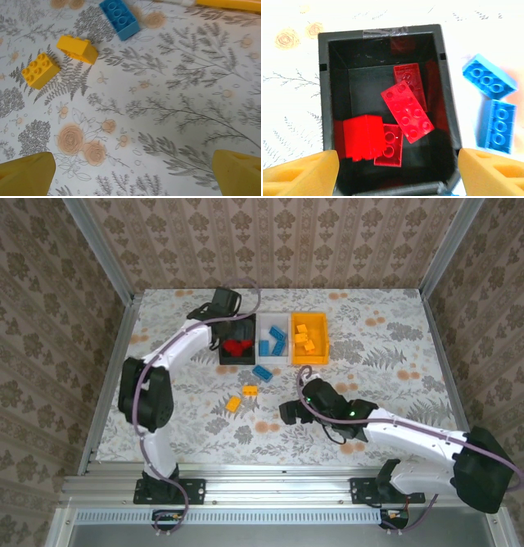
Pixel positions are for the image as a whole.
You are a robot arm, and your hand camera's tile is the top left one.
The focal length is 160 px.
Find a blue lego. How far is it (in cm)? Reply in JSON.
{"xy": [119, 18], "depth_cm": 21.4}
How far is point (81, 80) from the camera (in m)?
0.233
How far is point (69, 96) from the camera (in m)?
0.231
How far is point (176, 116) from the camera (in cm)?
18.7
